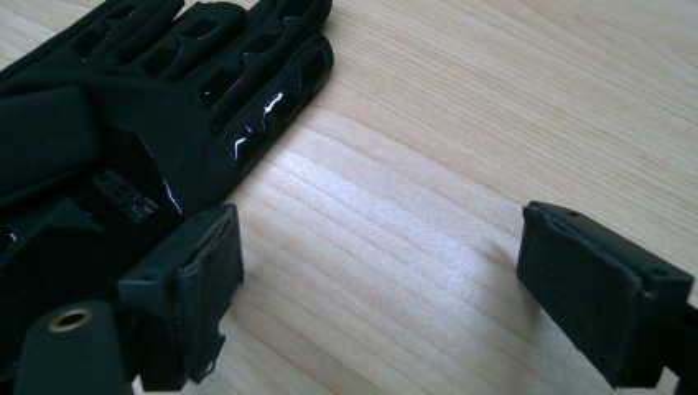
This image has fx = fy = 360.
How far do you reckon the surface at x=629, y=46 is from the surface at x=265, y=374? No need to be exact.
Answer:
Roughly 19 cm in a straight line.
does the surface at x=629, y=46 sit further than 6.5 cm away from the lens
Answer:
yep
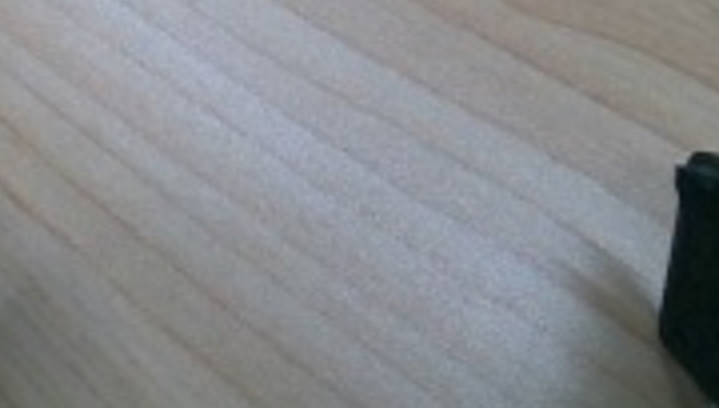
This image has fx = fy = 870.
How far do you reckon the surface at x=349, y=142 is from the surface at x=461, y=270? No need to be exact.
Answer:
Roughly 2 cm in a straight line.
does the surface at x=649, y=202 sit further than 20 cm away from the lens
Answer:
nope
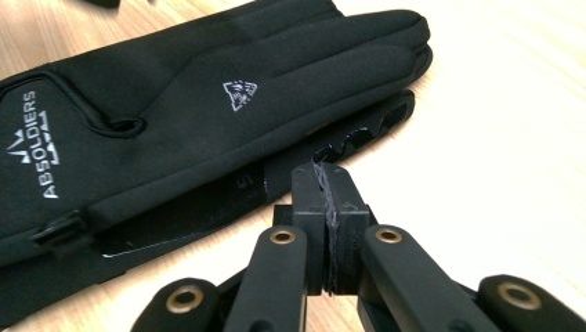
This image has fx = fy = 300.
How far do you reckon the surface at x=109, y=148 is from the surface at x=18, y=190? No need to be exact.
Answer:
Roughly 3 cm in a straight line.
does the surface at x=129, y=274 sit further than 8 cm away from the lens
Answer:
yep
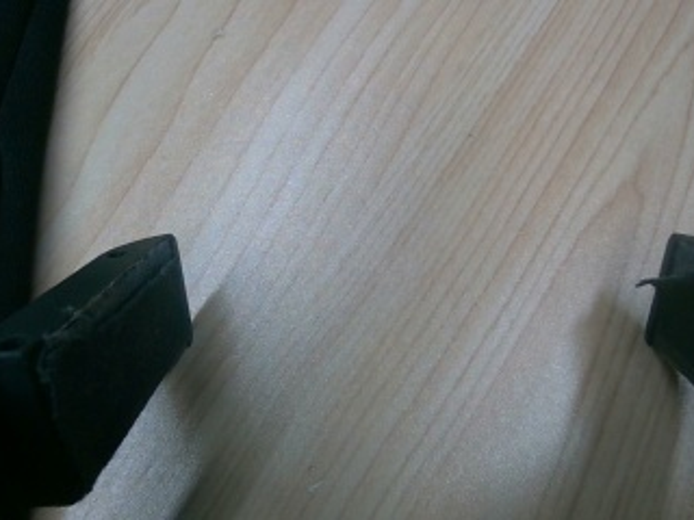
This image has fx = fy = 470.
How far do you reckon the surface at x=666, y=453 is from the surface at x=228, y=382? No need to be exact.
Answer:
Roughly 9 cm in a straight line.
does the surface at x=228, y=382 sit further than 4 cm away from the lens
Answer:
yep
